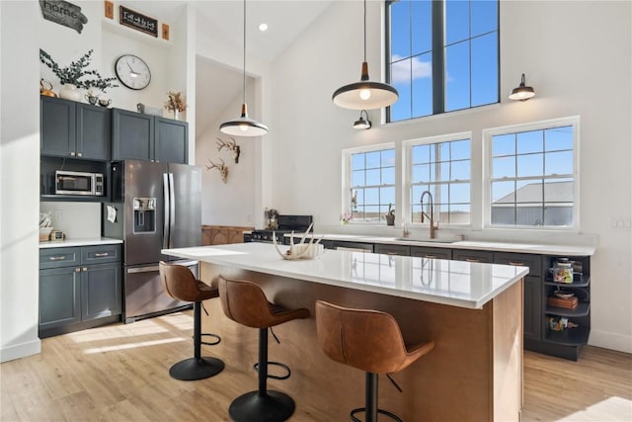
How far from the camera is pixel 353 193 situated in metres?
5.41

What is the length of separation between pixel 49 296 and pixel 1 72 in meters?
2.09

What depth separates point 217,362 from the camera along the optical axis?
9.58 ft

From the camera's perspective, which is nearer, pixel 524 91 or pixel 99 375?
pixel 99 375

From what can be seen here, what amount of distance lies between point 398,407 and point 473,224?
2806 mm

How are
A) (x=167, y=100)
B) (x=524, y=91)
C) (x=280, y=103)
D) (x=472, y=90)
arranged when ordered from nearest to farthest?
1. (x=524, y=91)
2. (x=472, y=90)
3. (x=167, y=100)
4. (x=280, y=103)

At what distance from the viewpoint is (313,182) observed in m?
5.73

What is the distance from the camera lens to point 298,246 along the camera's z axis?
8.43 ft

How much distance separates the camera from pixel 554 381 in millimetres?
2645

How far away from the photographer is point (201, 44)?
5.49 m

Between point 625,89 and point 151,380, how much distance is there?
4682 mm

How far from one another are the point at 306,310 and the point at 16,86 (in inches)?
125

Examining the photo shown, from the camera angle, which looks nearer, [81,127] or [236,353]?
[236,353]

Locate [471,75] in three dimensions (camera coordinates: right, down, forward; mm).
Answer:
(1849, -1608, 4234)

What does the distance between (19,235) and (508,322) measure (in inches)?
150

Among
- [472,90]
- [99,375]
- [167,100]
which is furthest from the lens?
[167,100]

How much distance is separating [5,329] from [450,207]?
4.69m

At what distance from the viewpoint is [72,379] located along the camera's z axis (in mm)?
2686

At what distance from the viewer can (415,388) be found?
1.86 m

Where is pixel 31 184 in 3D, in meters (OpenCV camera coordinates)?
(-2.54, -0.24, 3.17)

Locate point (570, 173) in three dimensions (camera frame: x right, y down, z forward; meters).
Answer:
(2.55, -0.38, 3.57)

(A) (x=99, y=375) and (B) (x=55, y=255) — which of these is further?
(B) (x=55, y=255)

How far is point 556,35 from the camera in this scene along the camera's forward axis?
3.55 meters
